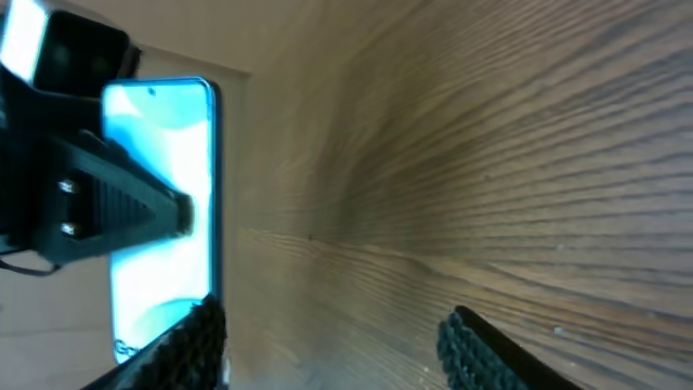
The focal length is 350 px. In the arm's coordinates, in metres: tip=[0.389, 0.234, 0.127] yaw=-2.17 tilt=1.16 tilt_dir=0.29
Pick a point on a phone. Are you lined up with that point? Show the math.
Phone: at (162, 113)
Spot straight below the gripper: (601, 296)
Error right in the picture ~ -0.084 m
Error up in the picture ~ 0.083 m
Picture right, in the arm's axes = (cos(yaw), sin(yaw)) = (cos(-2.17), sin(-2.17)) = (-0.564, -0.826)
Picture up, in the arm's axes = (-sin(yaw), cos(yaw)) = (0.826, -0.564)
Move = error right * picture right + error up * picture up = -0.084 * (-0.564, -0.826) + 0.083 * (0.826, -0.564) = (0.116, 0.023) m
Target = tip + move = (0.389, 0.234) + (0.116, 0.023) = (0.505, 0.257) m
Length of the move = sqrt(0.116**2 + 0.023**2) = 0.118 m
Lined up (within 0.02 m)? 0.118 >= 0.02, so no
